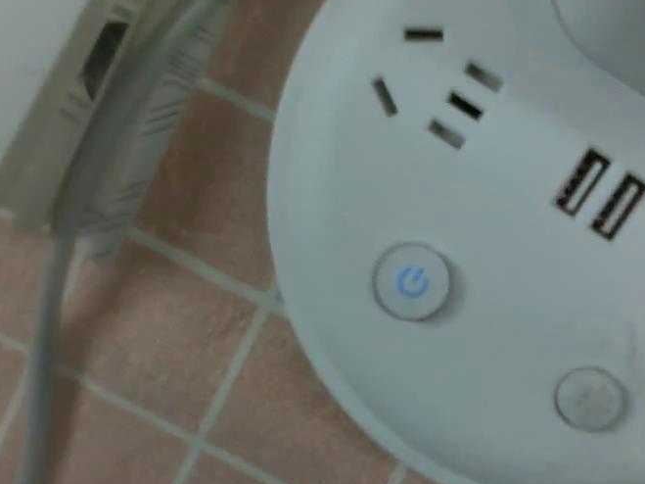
[request] gripper aperture needed for the plain button located at (591, 399)?
[reply] Something like 0.014 meters.
[request] I'd like to know the distance between the plain button located at (591, 399) and the blue-lit power button located at (414, 283).
[reply] Roughly 0.042 meters in a straight line.
[request] Grasp planning: width of the blue-lit power button located at (414, 283)?
[reply] That'd be about 0.015 meters.
